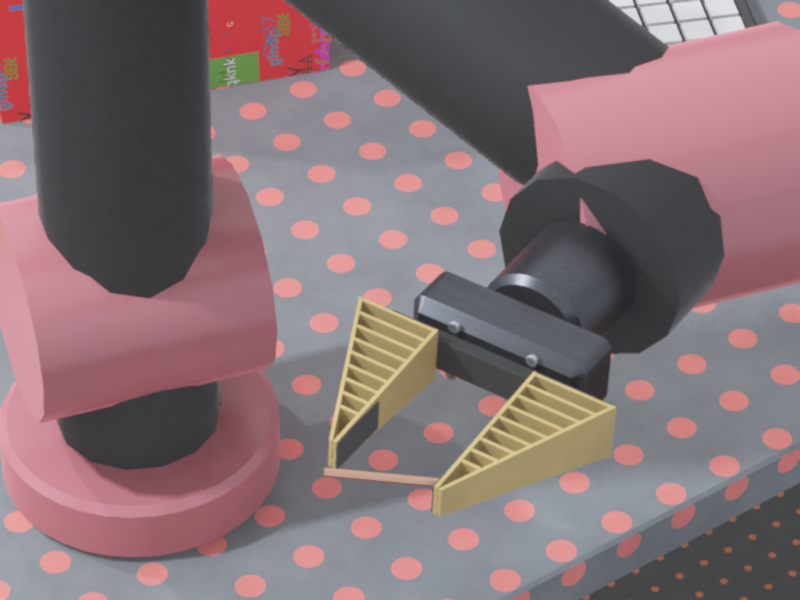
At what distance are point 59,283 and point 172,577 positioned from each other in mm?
169

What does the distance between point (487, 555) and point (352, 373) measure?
16.35 inches

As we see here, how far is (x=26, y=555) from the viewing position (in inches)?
66.58

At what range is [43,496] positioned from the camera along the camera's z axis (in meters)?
1.68

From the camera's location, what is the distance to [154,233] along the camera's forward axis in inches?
62.40

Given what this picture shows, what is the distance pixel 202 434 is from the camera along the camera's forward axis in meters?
1.69

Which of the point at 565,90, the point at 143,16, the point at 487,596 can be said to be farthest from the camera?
the point at 487,596

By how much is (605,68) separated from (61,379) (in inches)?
14.24

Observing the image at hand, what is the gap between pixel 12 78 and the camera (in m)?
1.93

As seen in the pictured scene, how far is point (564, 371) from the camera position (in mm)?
1289

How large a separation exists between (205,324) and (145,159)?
0.351 ft

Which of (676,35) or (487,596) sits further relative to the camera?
(676,35)

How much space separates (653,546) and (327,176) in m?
0.32

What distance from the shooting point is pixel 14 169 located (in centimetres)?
191.4

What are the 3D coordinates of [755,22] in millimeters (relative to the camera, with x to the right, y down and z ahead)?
(204, -159, 1993)

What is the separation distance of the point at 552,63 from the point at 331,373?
0.45m

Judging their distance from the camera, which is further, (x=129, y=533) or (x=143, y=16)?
(x=129, y=533)

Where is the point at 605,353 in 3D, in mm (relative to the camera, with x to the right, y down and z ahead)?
(77, 20, 1297)

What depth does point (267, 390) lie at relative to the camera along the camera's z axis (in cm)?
172.8

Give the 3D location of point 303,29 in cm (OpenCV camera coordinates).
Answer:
(-5.4, -15.2, 195.7)

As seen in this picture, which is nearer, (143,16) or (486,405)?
(143,16)

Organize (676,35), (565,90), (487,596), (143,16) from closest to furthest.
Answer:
(565,90) → (143,16) → (487,596) → (676,35)

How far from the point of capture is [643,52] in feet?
4.53
